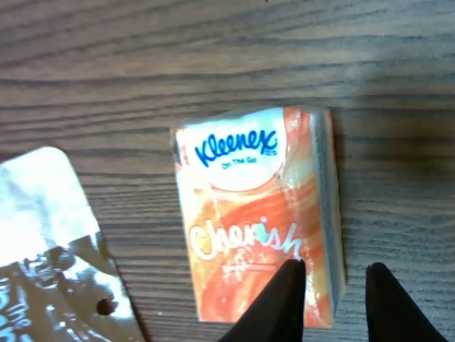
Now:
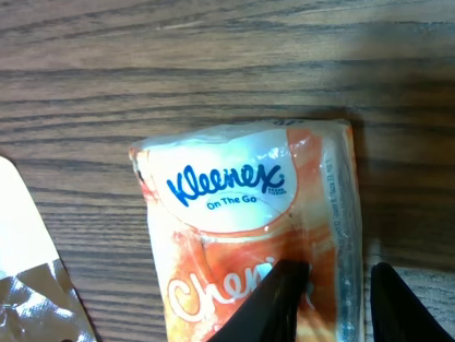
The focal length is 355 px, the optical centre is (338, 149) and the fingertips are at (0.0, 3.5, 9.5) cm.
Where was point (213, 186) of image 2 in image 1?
[227, 148]
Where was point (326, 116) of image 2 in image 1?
[312, 103]
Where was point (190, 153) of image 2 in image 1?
[213, 125]
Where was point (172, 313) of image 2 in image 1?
[193, 253]
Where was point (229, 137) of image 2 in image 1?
[241, 114]
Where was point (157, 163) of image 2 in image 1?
[189, 135]
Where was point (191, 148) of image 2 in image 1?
[214, 122]
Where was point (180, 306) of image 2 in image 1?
[198, 247]
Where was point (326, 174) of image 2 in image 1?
[313, 137]
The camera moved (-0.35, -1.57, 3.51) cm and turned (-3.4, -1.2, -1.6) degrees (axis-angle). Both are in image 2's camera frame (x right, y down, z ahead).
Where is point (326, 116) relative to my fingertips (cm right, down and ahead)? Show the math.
Same point in image 1: (312, 103)
Lens distortion: small
With the camera's turn undone = (312, 103) rotated by (3.4, 1.2, 1.6) degrees = (321, 81)
Disparity in y = 81 - 116 = -35 px
Pixels from centre = 81 - 149 = -68 px
Depth = (focal length × move down - pixels from centre × move ahead) / disparity = (355 × (-1.57) - (-68) × 3.51) / (-35) = (-557.35 - (-238.68)) / (-35) = -318.67 / (-35) = 9.1 cm
Right of the camera = (x - centre x) × depth / focal length = (326 - 338) × 9.1 / 355 = -0.3 cm
Down from the camera = (y - centre y) × depth / focal length = (116 - 149) × 9.1 / 355 = -0.8 cm
From the fingertips = (right, down, depth) - fingertips = (-0.3, -0.8, 9.1) - (0.0, 3.5, 9.5) = (-0.3, -4.3, -0.4) cm
Would the fingertips close on that exact spot? no
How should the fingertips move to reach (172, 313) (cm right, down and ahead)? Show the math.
Same point in image 1: (193, 253)
Lens distortion: small
With the camera's turn undone = (193, 253) rotated by (3.4, 1.2, 1.6) degrees = (201, 226)
Disparity in y = 226 - 313 = -87 px
Pixels from centre = 226 - 149 = 77 px
Depth = (focal length × move down - pixels from centre × move ahead) / disparity = (355 × (-1.57) - 77 × 3.51) / (-87) = (-557.35 - 270.27) / (-87) = -827.62 / (-87) = 9.5 cm
Right of the camera = (x - centre x) × depth / focal length = (172 - 338) × 9.5 / 355 = -4.4 cm
Down from the camera = (y - centre y) × depth / focal length = (313 - 149) × 9.5 / 355 = 4.4 cm
From the fingertips = (right, down, depth) - fingertips = (-4.4, 4.4, 9.5) - (0.0, 3.5, 9.5) = (-4.4, 0.9, 0.0) cm
Would the fingertips close on that exact spot? maybe
